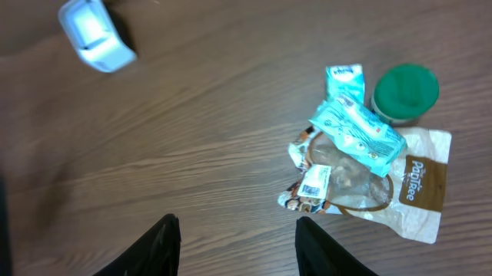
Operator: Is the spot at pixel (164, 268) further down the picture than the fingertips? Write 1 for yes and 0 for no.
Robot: 1
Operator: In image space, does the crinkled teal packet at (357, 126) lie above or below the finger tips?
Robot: above
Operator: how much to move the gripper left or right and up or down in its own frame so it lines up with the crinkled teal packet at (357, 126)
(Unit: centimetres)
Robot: right 15.3cm, down 5.6cm
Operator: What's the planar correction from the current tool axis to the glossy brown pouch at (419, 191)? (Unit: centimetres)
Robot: right 23.3cm, down 13.2cm
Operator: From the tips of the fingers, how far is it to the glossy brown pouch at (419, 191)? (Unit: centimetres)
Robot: 33.4cm
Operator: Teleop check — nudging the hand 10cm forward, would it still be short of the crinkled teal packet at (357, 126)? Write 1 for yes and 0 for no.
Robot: 1
